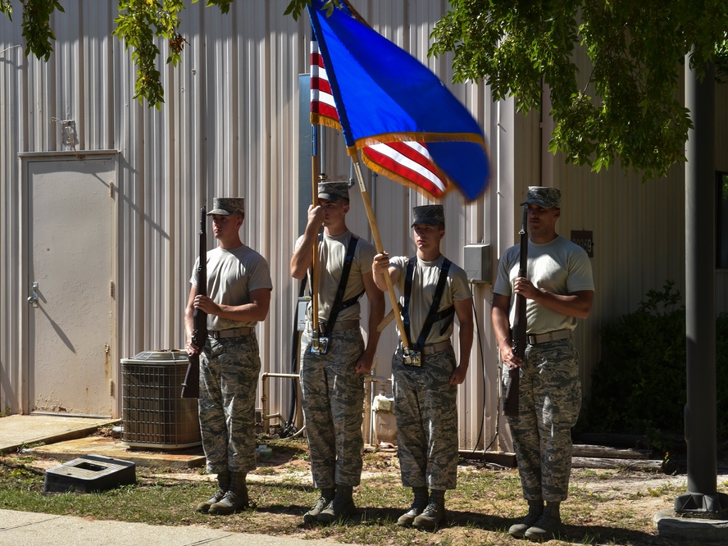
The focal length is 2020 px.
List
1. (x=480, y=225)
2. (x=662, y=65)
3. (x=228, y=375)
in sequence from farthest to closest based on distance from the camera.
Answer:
(x=480, y=225), (x=228, y=375), (x=662, y=65)

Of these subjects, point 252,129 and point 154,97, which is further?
point 252,129

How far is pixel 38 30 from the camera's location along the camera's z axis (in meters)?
14.4

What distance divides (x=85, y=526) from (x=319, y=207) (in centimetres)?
266

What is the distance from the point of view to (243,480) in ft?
47.6

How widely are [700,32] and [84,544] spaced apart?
4.91 meters

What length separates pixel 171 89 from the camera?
70.2ft

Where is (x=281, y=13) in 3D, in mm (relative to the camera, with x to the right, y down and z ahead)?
(-828, -2607, 20269)

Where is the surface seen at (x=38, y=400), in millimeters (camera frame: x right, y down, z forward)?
(-3640, 1428, 22588)

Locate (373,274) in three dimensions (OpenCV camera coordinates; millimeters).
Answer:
(63, 8, 13416)

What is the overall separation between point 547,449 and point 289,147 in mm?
8195

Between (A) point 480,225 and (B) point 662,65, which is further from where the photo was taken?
(A) point 480,225

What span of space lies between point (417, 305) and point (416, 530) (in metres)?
1.51

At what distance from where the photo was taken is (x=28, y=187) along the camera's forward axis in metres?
22.6

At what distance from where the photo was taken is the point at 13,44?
22.9 metres

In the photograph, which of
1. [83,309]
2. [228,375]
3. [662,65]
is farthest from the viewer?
[83,309]

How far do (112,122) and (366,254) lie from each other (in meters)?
8.59

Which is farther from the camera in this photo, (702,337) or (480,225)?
(480,225)

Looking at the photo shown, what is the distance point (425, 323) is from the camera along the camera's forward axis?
13.3m

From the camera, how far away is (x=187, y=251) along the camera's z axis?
834 inches

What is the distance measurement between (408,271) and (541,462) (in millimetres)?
1693

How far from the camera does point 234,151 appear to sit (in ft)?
68.1

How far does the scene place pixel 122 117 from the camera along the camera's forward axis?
21.8 metres
